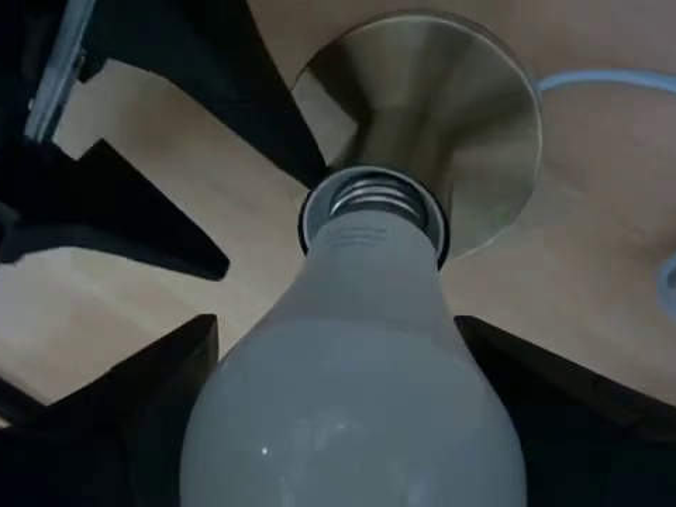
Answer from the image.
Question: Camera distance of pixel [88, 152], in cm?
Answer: 17.0 cm.

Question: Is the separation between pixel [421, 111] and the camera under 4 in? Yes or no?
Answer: No.

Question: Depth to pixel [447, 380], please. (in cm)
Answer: 6.8 cm.

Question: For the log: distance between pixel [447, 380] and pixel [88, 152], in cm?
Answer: 16.4 cm.

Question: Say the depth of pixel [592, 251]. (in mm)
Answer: 201 mm.

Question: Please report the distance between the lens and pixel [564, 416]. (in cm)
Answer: 7.2 cm.

